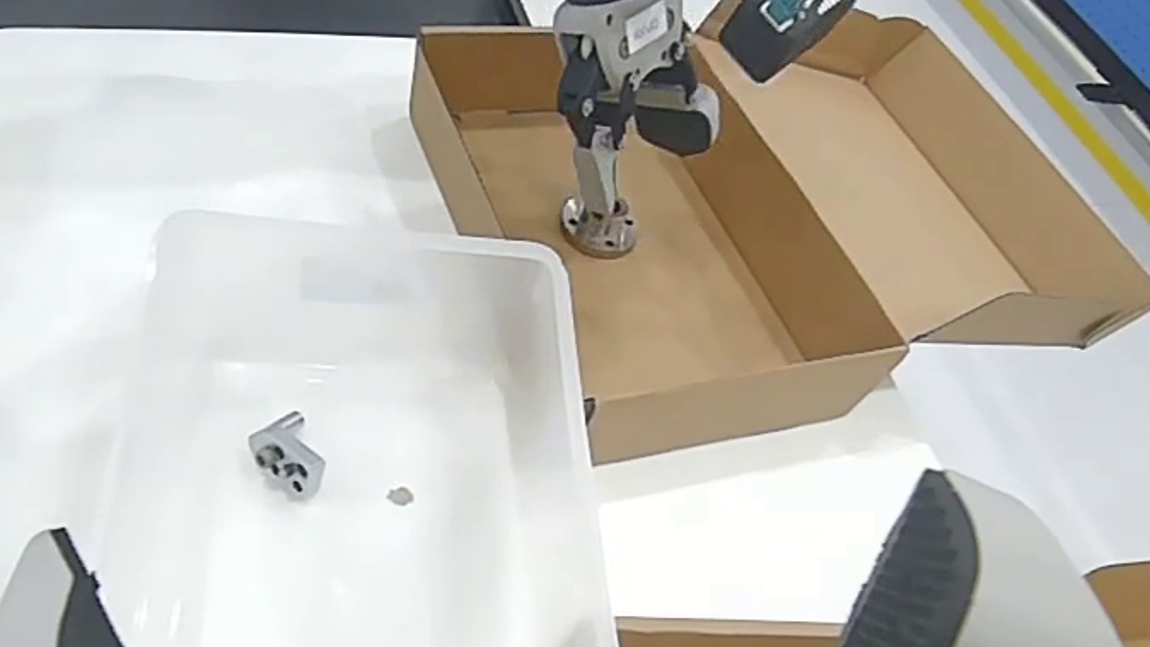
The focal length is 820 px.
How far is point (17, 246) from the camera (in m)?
0.455
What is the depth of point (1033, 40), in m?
2.166
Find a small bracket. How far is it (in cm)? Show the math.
Pixel: (287, 453)
Edge pixels: (271, 424), (306, 499)
Size in pixels = sqrt((306 - 271)**2 + (499 - 424)**2) = 83 px
Real size ~ 4.4 cm
Depth = focal length * real size / size in pixels = 820 * 4.4 / 83 = 43.5 cm
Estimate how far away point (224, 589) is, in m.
0.383
